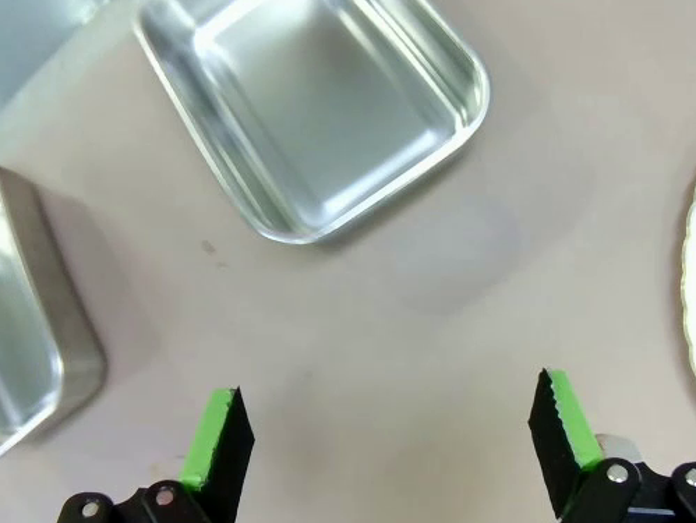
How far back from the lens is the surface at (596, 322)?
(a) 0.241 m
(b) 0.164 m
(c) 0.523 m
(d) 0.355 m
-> a
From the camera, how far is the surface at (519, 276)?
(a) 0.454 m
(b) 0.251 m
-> b
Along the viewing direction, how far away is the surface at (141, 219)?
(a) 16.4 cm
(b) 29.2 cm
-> b
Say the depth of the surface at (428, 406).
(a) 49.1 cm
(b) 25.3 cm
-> b
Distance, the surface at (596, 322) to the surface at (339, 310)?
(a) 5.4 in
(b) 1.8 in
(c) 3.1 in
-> a
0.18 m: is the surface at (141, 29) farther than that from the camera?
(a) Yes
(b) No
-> a
